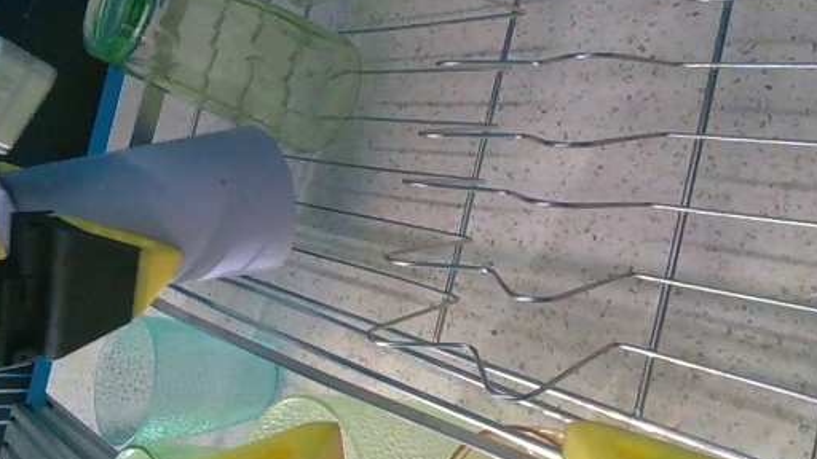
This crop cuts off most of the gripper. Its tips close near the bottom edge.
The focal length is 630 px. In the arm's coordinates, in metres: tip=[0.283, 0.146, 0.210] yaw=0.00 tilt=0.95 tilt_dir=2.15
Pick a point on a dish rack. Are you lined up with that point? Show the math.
Dish rack: at (619, 171)
Where the gripper would land, going straight down: (762, 422)
Error right in the picture ≈ -0.047 m
Error up in the picture ≈ 0.116 m
Picture right, in the arm's axes = (cos(yaw), sin(yaw)) = (cos(0.00), sin(0.00)) = (1.000, 0.000)
Picture up, in the arm's axes = (-sin(yaw), cos(yaw)) = (0.000, 1.000)
Move = error right * picture right + error up * picture up = -0.047 * (1.000, 0.000) + 0.116 * (0.000, 1.000) = (-0.047, 0.116) m
New position = tip + move = (0.283, 0.146) + (-0.047, 0.116) = (0.236, 0.262) m
Length of the move = sqrt((-0.047)^2 + 0.116^2) = 0.125 m
Lined up (within 0.02 m)? 0.125 >= 0.02, so no
